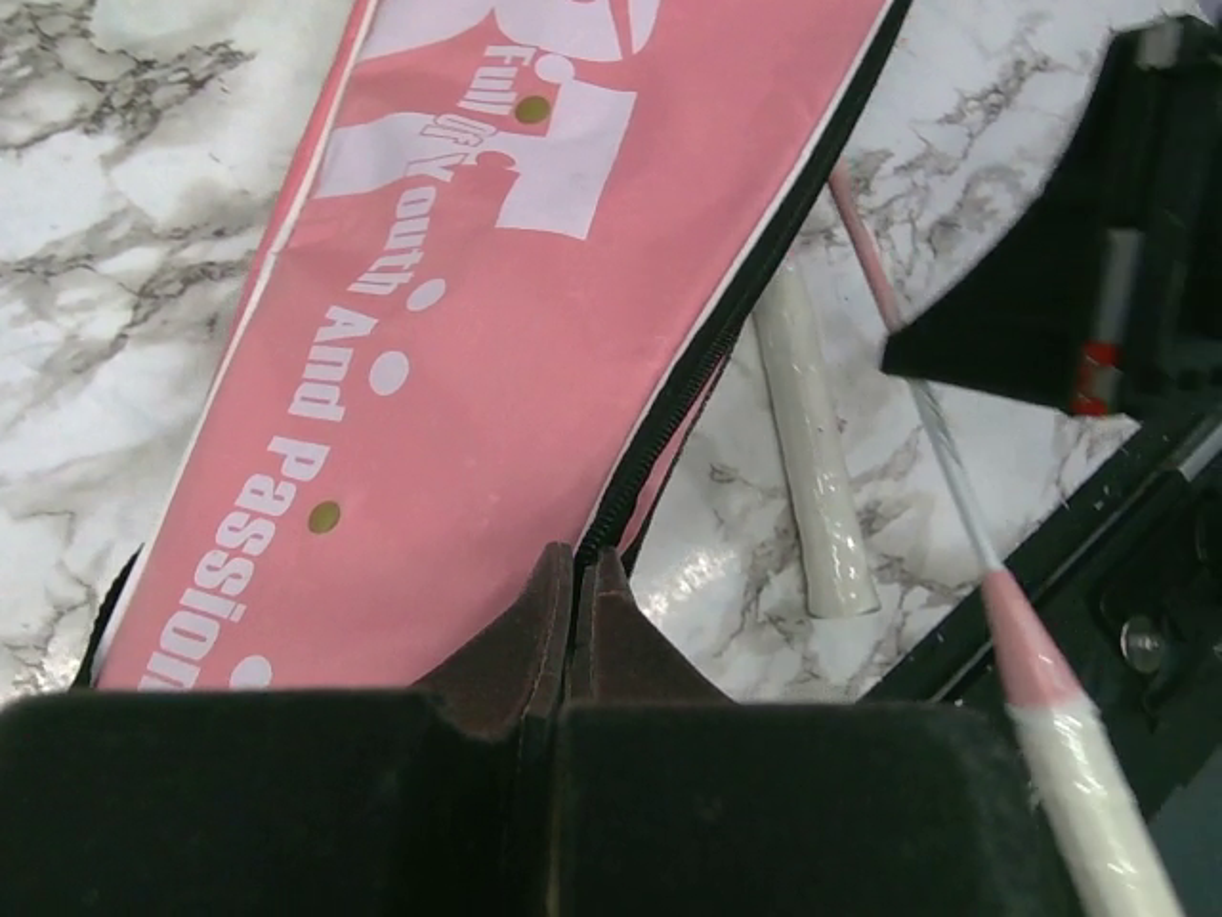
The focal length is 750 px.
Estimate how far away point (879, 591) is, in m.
0.357
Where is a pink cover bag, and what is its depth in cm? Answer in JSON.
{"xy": [545, 201], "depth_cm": 21.3}
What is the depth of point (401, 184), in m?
0.232
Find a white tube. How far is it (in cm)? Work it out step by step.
Pixel: (837, 581)
Edge pixels: (781, 447), (839, 434)
Span in pixels = sqrt((839 - 781)^2 + (447 - 434)^2) = 59 px
Real span ≈ 2.8 cm
Distance = focal length * real span / span in pixels = 750 * 2.8 / 59 = 35.6 cm
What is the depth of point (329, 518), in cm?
18.5
